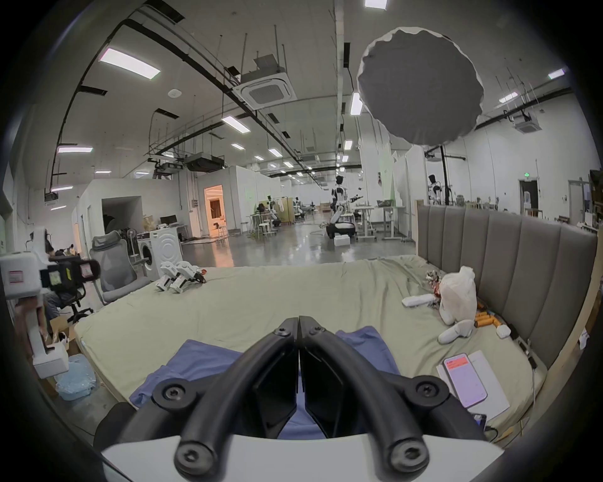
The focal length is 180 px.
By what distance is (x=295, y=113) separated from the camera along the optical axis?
6.146 meters

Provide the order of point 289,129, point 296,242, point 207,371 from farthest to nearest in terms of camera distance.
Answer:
point 289,129
point 296,242
point 207,371

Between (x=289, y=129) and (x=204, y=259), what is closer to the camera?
(x=204, y=259)

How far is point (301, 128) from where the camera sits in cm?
707.3

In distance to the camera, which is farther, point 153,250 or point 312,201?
point 312,201

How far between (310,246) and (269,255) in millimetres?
950

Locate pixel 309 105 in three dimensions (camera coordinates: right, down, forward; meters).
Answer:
(0.296, -5.242, 5.616)

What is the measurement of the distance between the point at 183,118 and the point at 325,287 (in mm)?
7986

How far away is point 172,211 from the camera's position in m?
6.512

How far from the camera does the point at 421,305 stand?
1.842 ft

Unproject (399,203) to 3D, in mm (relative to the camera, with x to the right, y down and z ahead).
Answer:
(2083, -814, 3377)

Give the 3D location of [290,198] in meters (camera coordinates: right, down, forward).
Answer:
(-0.444, -1.745, 7.148)

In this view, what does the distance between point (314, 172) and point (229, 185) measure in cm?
365.4

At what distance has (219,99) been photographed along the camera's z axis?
4.350 m

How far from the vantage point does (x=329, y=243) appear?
3992 mm

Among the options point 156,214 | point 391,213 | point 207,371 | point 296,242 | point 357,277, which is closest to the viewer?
point 207,371

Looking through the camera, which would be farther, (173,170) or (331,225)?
(173,170)

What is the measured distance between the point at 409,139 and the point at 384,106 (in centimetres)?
29.1

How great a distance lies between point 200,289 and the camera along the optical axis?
93.9cm

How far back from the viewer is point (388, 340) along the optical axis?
1.445 feet

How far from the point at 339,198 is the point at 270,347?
14.089 feet

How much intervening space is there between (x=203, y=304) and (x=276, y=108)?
7.393 meters

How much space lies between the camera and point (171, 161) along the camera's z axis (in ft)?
19.217
